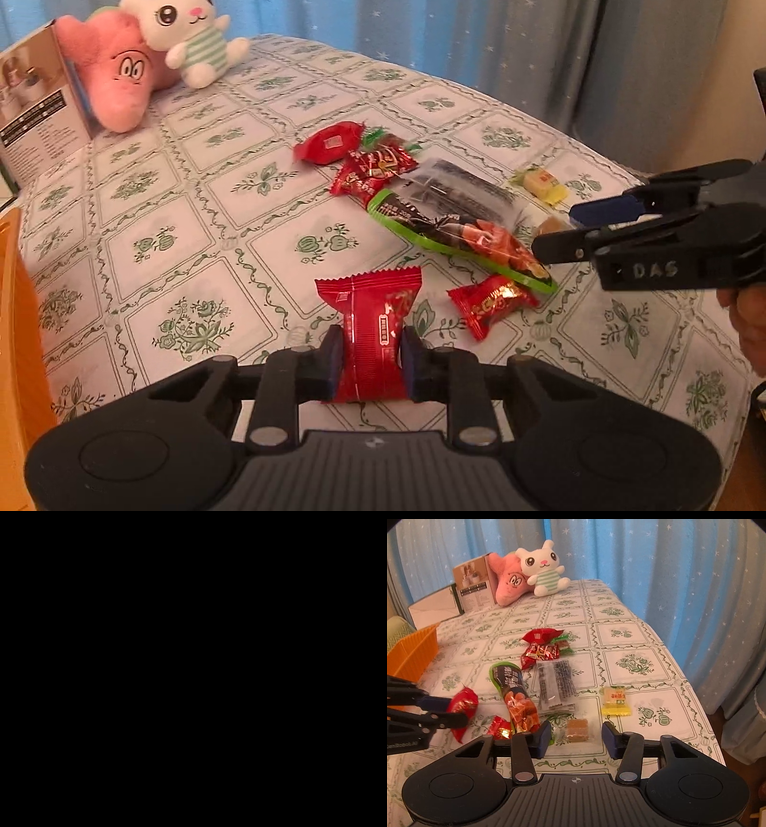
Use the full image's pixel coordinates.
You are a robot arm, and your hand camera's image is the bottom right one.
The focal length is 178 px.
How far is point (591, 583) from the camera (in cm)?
56.9
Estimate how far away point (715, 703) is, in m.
0.873
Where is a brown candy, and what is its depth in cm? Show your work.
Position in the image: (578, 728)
Edges: (576, 718), (577, 742)
Span in the image = √((577 − 576)² + (742 − 718)²) = 24 px
Physical span ≈ 2.4 cm
Distance = focal length × physical span / span in the image = 178 × 2.4 / 24 = 17.8 cm
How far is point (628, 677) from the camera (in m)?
0.225
